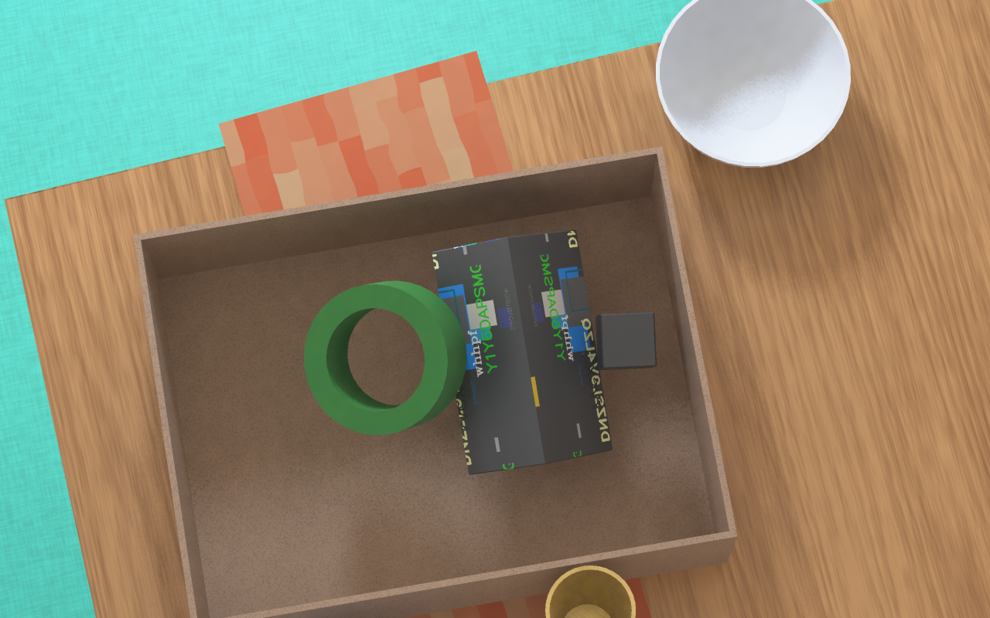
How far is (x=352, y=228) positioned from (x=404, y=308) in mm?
136

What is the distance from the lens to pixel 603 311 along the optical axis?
240.4cm

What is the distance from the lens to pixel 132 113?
3.15m

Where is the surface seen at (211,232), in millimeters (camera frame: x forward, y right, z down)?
(2312, -212, -58)

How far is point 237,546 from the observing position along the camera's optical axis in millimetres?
2362

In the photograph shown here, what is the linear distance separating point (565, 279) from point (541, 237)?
40 millimetres

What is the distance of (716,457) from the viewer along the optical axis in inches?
88.84

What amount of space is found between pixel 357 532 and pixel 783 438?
33.5cm

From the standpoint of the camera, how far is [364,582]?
7.726 feet

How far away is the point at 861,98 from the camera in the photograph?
2446 mm

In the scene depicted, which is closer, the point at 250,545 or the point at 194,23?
the point at 250,545

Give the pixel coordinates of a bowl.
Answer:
(752, 79)

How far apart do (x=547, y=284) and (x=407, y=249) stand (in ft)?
0.55

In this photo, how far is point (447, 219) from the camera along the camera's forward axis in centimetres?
238.8

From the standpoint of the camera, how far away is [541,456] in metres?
2.26

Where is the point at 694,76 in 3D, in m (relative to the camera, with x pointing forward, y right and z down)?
(2.442, 0.158, -0.184)

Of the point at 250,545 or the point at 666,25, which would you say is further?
the point at 666,25

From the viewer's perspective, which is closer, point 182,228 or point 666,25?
point 182,228
